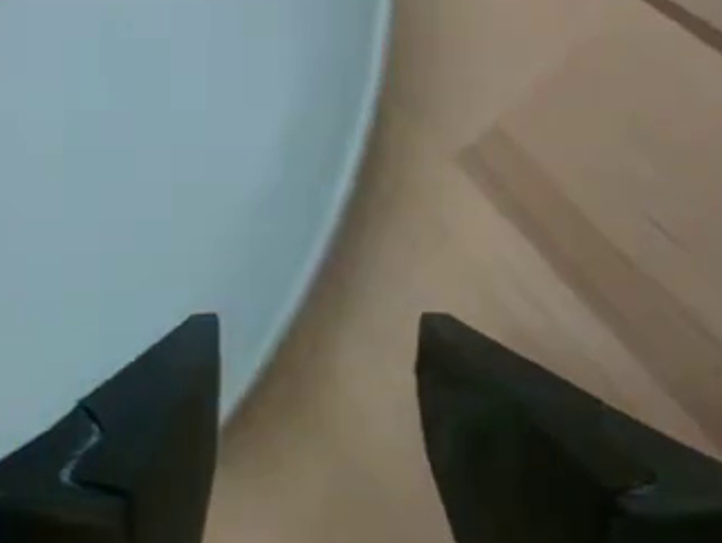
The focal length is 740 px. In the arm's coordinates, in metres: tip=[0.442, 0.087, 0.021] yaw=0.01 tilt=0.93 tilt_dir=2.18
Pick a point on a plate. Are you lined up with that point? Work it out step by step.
Plate: at (77, 155)
Spot straight below the gripper: (431, 373)
Gap right in the image ≈ -0.102 m
Gap up in the image ≈ 0.070 m
Image right, in the arm's axes = (cos(yaw), sin(yaw)) = (cos(0.01), sin(0.01)) = (1.000, 0.010)
Image up, in the arm's axes = (-sin(yaw), cos(yaw)) = (-0.010, 1.000)
Move = gap right × image right + gap up × image up = -0.102 × (1.000, 0.010) + 0.070 × (-0.010, 1.000) = (-0.103, 0.069) m
Goal = tip + move = (0.442, 0.087) + (-0.103, 0.069) = (0.339, 0.156) m
Distance to move = √((-0.103)² + 0.069²) = 0.124 m
Lined up (within 0.02 m)? 0.124 ≥ 0.02, so no
